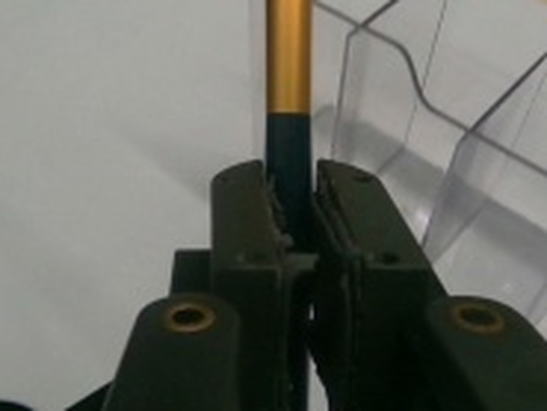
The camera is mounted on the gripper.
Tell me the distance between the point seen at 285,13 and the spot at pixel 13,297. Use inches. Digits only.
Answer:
7.5
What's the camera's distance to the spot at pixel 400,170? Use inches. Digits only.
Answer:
8.4
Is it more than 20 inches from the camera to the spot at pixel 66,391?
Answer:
No.
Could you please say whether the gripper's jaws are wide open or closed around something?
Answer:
Closed around something
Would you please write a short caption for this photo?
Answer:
Robot gripper holding a two-tone rod
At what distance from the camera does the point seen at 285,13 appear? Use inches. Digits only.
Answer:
3.7
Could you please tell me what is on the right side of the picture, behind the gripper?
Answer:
It is a clear plastic container with angled walls.
